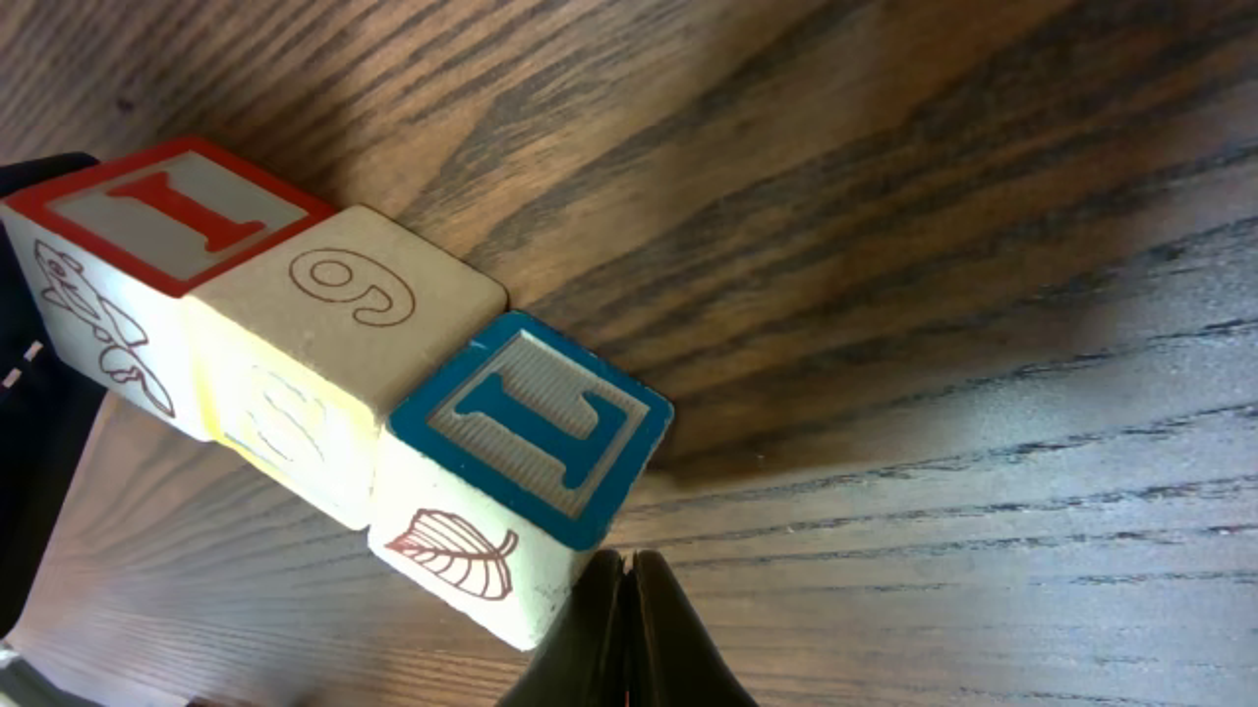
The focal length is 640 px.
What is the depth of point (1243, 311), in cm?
6.0
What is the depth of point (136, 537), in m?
0.245
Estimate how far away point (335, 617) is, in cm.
20.3
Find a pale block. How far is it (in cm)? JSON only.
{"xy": [339, 317], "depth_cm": 8.3}
